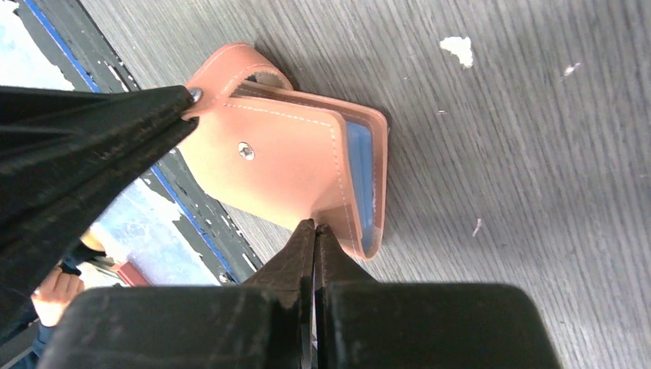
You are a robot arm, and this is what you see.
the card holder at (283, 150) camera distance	0.13 metres
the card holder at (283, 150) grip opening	0.08 metres
